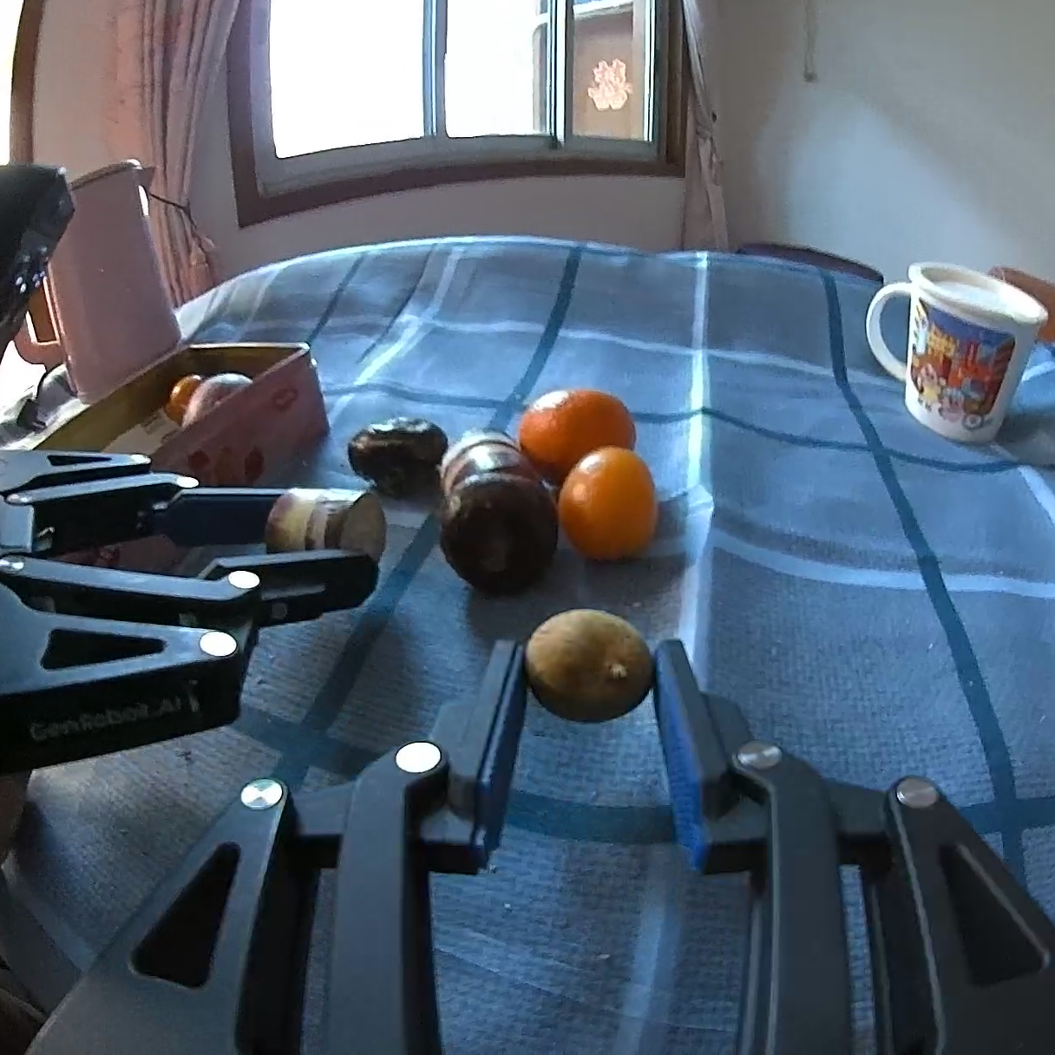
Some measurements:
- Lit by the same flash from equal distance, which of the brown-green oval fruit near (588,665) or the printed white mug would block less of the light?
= the brown-green oval fruit
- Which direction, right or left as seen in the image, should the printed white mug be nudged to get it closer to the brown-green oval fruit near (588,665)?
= left
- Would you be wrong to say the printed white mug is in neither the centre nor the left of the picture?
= no
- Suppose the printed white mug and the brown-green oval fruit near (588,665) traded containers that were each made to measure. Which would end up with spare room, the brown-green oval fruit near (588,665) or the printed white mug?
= the brown-green oval fruit
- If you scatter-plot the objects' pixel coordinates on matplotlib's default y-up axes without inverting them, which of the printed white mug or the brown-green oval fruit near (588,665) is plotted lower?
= the printed white mug
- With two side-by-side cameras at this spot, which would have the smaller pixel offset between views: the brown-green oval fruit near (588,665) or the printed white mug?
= the printed white mug
